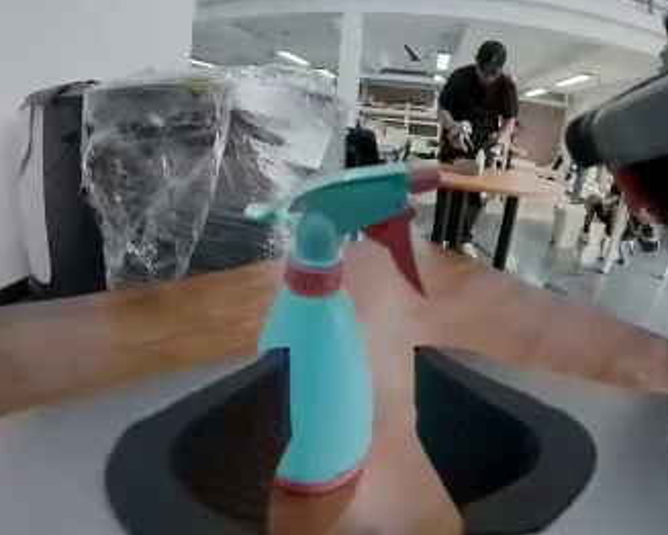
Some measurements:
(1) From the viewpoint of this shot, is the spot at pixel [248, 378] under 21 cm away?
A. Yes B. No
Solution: A
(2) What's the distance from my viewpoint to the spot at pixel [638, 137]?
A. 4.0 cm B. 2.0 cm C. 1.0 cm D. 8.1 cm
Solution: D
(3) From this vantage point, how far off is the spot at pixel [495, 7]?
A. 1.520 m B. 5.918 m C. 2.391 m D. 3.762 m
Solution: C
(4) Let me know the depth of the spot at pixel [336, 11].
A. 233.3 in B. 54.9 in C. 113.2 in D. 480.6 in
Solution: C
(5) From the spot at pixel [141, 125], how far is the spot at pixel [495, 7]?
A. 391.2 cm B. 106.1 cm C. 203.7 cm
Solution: A
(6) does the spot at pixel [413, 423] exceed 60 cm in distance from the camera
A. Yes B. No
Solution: B
